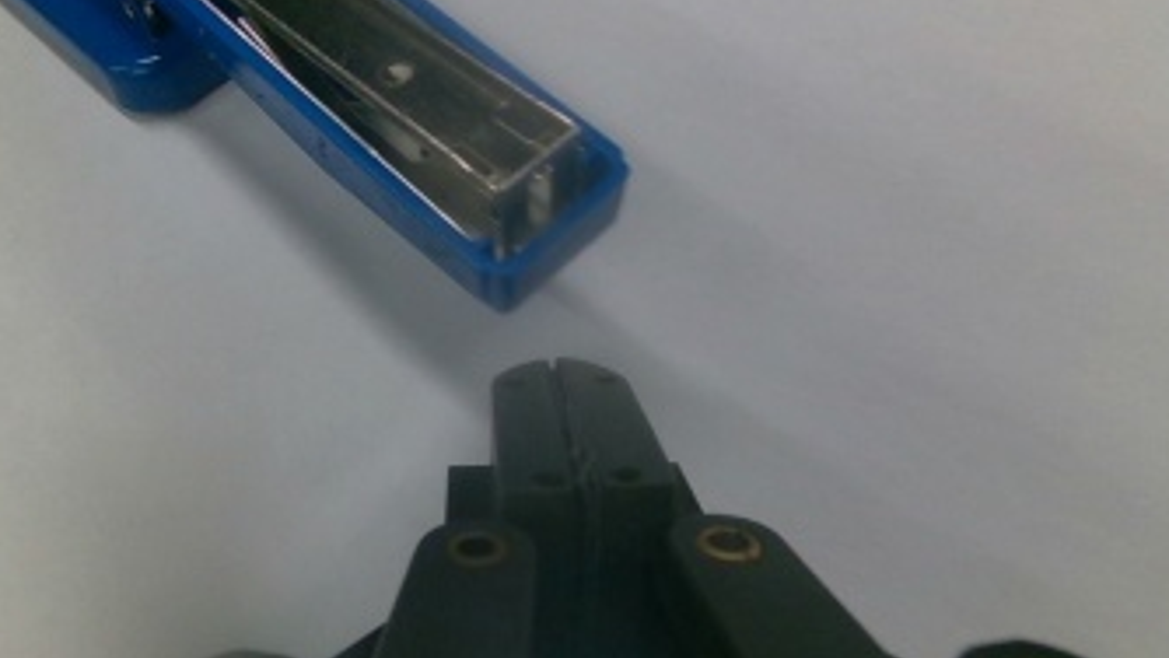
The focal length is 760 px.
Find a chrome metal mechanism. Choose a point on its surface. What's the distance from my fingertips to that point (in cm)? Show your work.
Where the fingertips would meet: pixel (545, 421), depth: about 11.2 cm
Chrome metal mechanism: pixel (463, 131), depth: about 9.3 cm
Forward = object depth - fingertip depth = 9.3 - 11.2 = -1.9 cm
Right of the fingertips: about -1.1 cm
Down from the fingertips: about -3.7 cm
Straight-line distance = sqrt(forward^2 + right^2 + down^2) = sqrt((-1.9)^2 + (-1.1)^2 + (-3.7)^2) = 4.3 cm
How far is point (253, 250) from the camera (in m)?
0.130
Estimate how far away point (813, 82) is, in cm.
13.9
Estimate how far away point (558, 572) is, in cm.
7.6
